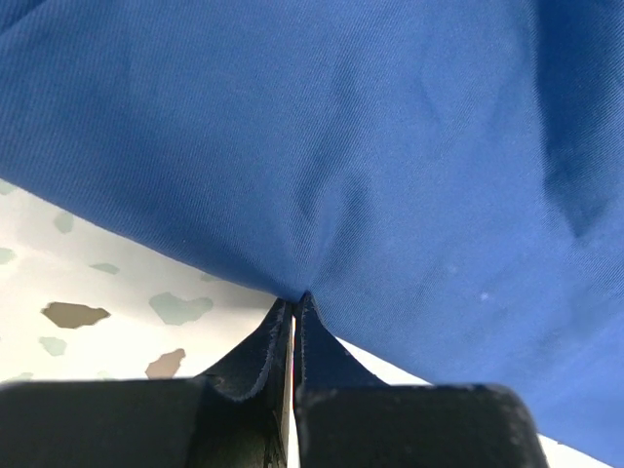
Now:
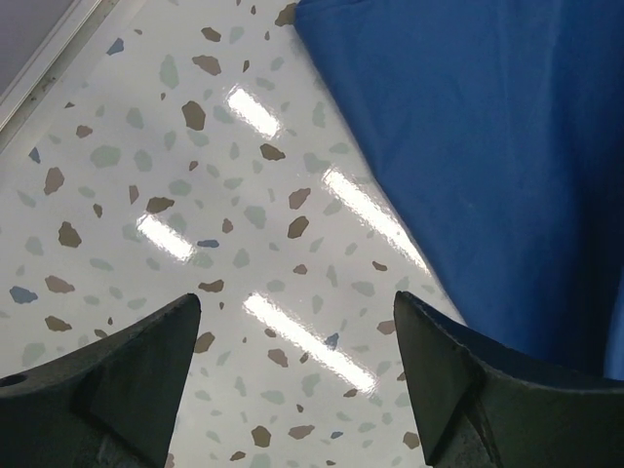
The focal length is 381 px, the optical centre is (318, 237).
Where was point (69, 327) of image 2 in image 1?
out of view
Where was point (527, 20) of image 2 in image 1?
out of view
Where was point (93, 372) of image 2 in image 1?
on the gripper
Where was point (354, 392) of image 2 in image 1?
out of view
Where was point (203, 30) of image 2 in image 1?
out of view
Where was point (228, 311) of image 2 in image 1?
out of view
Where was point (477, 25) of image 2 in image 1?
out of view
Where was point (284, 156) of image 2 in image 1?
[105, 314]
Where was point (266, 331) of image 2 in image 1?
out of view
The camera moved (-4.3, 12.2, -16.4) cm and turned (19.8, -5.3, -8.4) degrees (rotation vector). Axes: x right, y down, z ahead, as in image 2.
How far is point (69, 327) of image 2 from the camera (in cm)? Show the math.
In image 1: out of view, so can't triangulate
Depth by eye ≈ 28.5 cm
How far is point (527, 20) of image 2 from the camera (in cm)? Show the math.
In image 1: out of view, so can't triangulate
Depth by eye ≈ 29.5 cm
